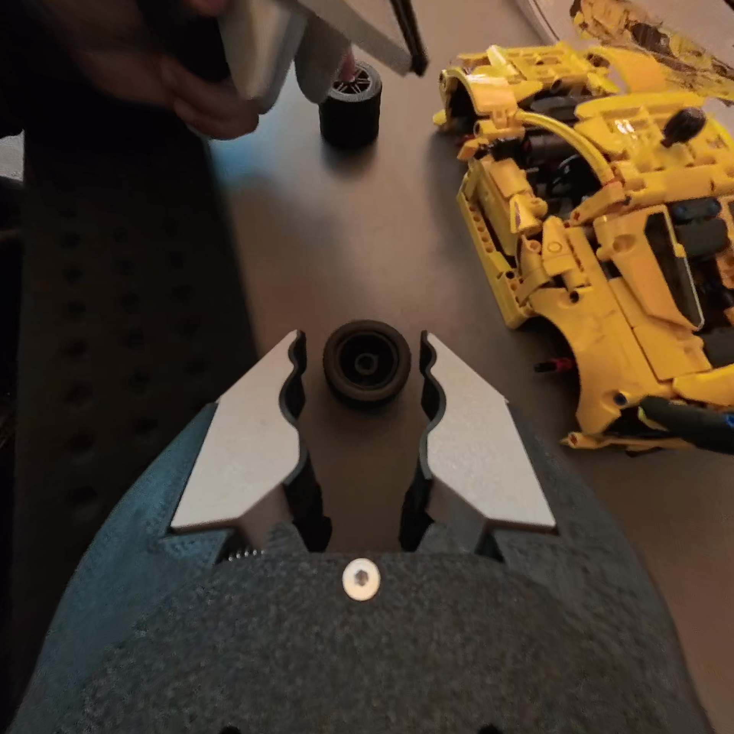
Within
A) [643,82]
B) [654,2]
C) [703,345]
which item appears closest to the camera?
[703,345]

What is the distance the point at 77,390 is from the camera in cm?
13.4

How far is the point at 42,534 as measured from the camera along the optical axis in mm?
116

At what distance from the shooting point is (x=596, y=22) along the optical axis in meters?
0.268

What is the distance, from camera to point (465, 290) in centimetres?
19.1

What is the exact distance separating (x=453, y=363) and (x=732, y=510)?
7.16 inches

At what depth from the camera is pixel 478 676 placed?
40 millimetres

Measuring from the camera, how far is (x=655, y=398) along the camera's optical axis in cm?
11.5

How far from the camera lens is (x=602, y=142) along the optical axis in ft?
0.454

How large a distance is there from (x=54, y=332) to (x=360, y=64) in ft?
0.787

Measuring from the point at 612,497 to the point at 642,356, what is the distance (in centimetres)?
7.8

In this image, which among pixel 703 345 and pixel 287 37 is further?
pixel 703 345

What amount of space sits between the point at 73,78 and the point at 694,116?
0.316 meters

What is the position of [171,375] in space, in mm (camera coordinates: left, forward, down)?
(90, 142, 4)

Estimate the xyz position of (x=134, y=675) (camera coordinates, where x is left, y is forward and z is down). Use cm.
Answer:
(3.0, 4.0, 4.0)

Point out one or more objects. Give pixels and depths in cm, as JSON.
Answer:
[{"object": "black wheel", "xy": [366, 363], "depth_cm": 16.0}]

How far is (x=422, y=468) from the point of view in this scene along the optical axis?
0.237 feet

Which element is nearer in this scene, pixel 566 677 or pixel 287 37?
pixel 566 677
